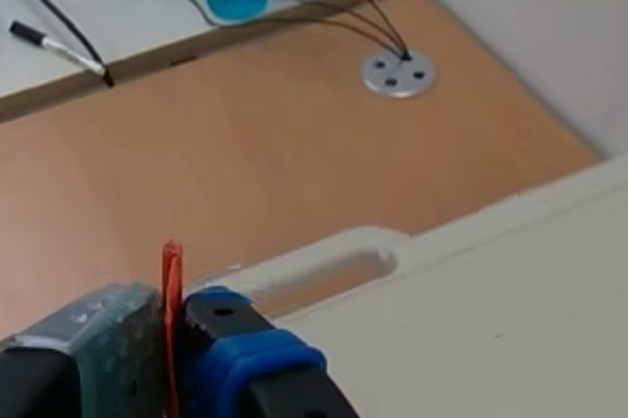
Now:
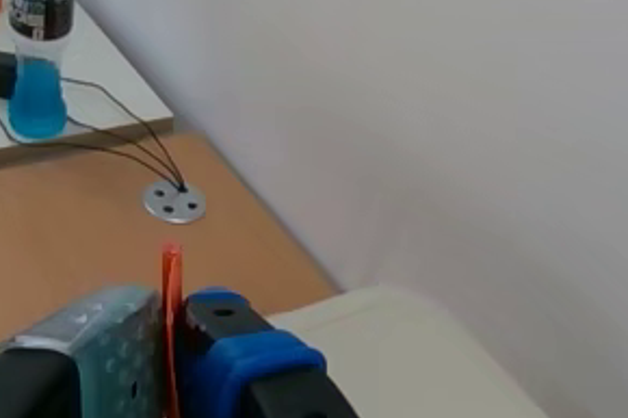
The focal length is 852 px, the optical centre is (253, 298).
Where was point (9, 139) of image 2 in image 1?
[209, 24]
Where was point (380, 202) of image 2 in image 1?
out of view
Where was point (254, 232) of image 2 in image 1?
[494, 99]
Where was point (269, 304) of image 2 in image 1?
[517, 182]
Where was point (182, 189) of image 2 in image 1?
[406, 57]
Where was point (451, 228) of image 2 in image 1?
out of view
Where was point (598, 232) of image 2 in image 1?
out of view
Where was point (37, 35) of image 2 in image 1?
out of view
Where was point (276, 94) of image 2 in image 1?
out of view
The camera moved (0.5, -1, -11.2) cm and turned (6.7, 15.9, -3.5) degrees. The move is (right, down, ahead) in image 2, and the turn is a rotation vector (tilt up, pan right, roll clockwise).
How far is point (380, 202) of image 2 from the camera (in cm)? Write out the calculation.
Same point in image 1: out of view, so can't triangulate
Depth: about 85.1 cm
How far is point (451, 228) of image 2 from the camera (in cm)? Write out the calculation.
Same point in image 1: out of view, so can't triangulate
Depth: about 77.8 cm
